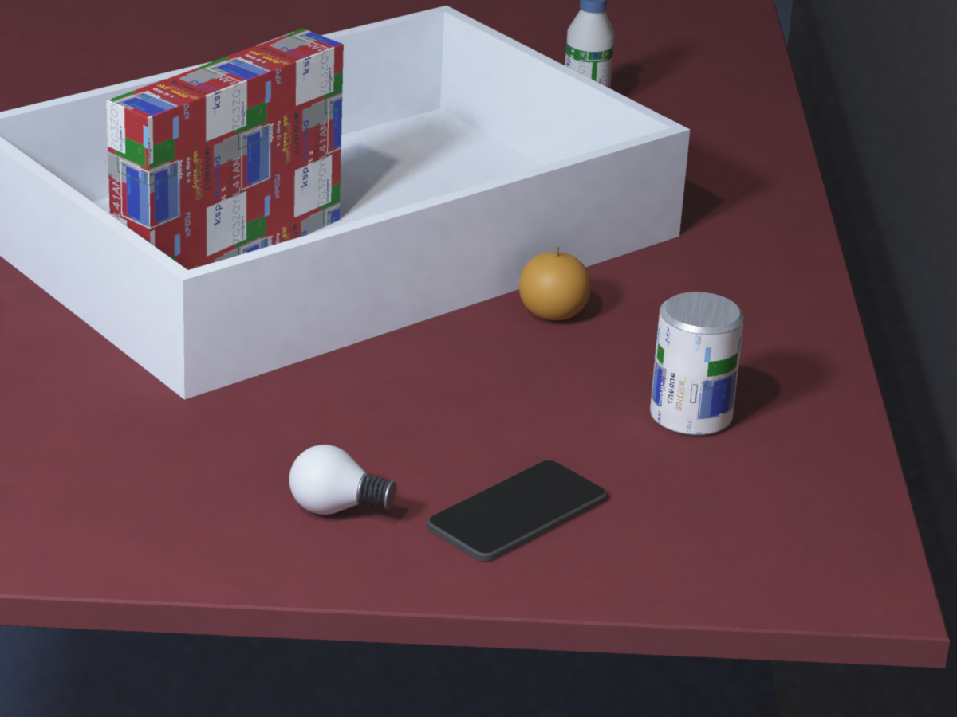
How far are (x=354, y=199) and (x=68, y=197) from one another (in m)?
0.386

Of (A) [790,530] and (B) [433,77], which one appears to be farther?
(B) [433,77]

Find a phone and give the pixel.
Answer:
[516, 510]

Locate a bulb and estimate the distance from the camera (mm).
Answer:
(336,482), 1959 mm

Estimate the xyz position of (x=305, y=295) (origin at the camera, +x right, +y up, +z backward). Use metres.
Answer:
(-0.157, 0.058, -2.183)

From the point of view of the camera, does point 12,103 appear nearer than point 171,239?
No

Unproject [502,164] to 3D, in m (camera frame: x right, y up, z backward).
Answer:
(0.026, 0.210, -2.605)

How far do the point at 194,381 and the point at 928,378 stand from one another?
0.751 m

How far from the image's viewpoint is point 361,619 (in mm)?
1877

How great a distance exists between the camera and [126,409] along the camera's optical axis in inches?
83.57

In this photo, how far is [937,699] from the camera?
90.30 inches

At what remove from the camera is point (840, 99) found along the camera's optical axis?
302.6cm

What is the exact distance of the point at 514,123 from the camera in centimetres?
262.6

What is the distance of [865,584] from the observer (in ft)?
6.371

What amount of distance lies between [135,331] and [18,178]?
0.220 m

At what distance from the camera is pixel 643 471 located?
2.076 m

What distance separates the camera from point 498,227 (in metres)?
2.306

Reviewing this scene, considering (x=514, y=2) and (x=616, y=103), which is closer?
(x=616, y=103)

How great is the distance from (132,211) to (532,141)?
531 mm
